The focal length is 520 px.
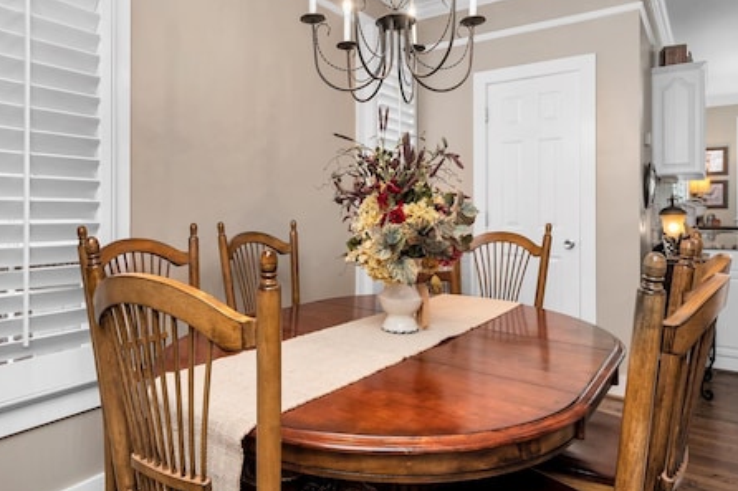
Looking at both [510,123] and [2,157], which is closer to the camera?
[2,157]

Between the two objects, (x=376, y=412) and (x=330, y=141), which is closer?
(x=376, y=412)

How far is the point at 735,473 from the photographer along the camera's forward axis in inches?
99.8

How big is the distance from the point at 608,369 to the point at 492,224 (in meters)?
2.54

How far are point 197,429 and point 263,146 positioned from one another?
6.36 feet

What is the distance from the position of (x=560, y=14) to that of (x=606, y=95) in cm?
66

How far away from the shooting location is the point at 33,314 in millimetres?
1776

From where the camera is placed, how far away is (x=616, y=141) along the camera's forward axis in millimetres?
3449

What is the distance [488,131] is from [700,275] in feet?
9.06

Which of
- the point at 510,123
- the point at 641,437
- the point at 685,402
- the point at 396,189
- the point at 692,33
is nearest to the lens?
the point at 641,437

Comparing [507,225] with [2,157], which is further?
[507,225]

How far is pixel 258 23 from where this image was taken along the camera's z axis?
2.71 metres

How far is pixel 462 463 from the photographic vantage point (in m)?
1.04

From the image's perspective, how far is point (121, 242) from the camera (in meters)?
1.75

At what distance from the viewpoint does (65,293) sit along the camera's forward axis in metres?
1.89

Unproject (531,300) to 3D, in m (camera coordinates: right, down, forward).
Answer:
(1.14, 0.37, 3.83)

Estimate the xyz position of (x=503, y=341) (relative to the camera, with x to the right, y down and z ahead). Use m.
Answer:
(0.42, 0.30, 1.72)

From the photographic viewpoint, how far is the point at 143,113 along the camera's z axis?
2.14m

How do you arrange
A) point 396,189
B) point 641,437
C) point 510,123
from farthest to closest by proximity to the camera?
point 510,123, point 396,189, point 641,437

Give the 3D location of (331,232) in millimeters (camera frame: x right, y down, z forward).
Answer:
(-245, -91, 3362)

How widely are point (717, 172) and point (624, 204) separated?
6.02 metres

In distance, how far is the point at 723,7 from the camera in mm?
4325

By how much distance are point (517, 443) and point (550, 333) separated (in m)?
0.83
